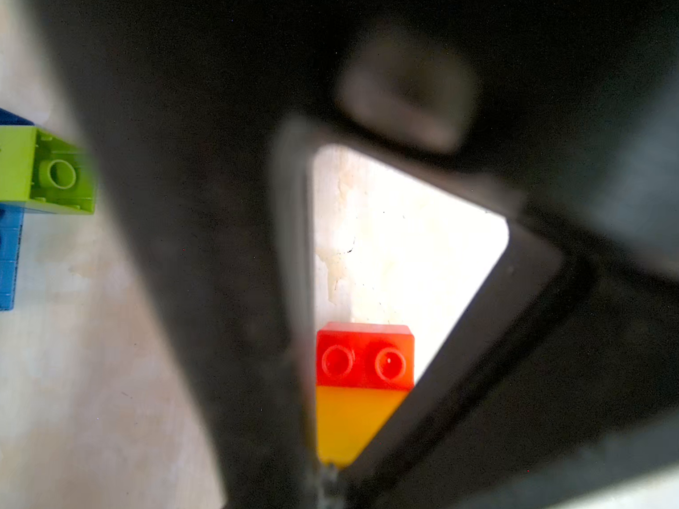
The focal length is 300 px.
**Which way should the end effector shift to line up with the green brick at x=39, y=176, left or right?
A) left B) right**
A)

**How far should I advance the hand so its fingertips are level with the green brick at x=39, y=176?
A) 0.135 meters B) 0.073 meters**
B)

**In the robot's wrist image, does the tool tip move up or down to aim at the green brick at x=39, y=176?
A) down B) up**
B)

